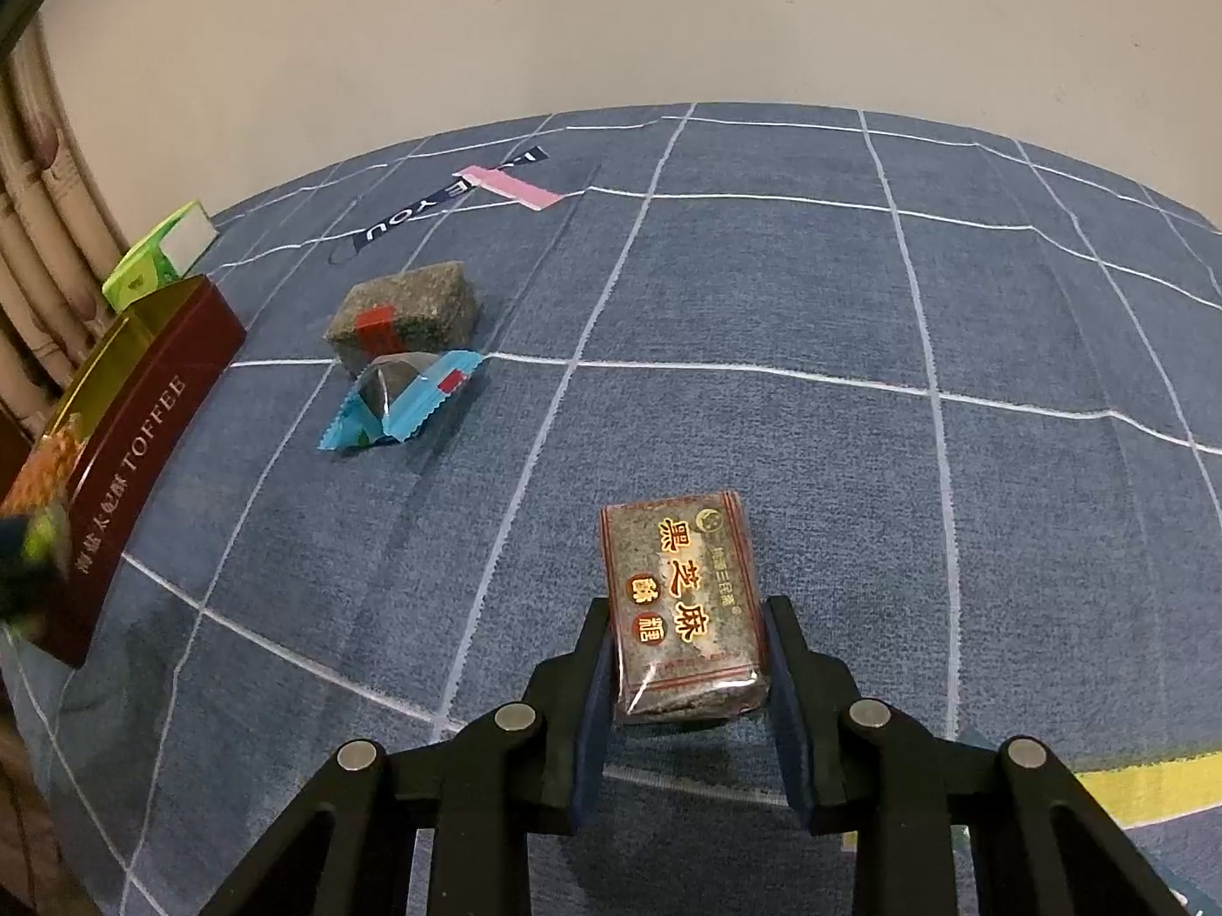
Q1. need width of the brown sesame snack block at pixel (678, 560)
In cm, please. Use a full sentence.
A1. The width of the brown sesame snack block at pixel (678, 560) is 3.1 centimetres.

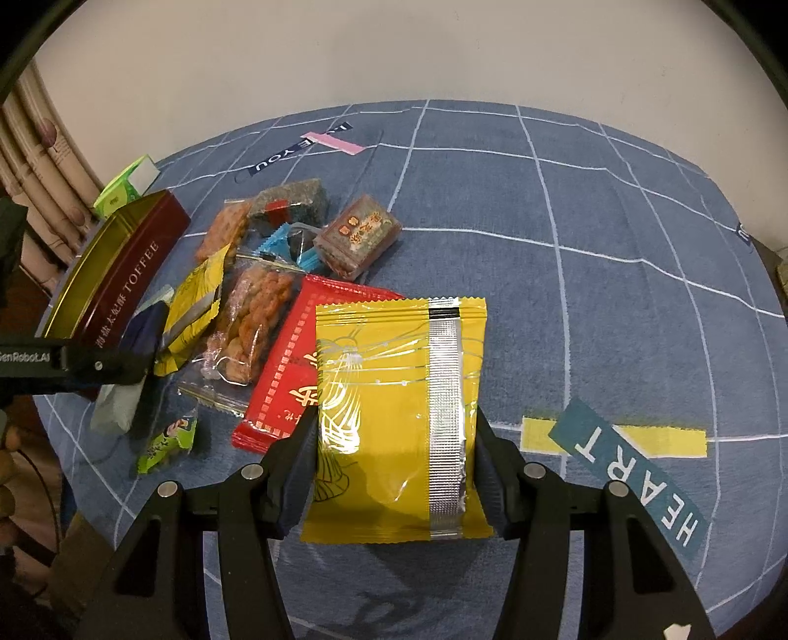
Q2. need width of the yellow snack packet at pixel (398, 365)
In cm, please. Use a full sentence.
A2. The width of the yellow snack packet at pixel (398, 365) is 5.4 centimetres.

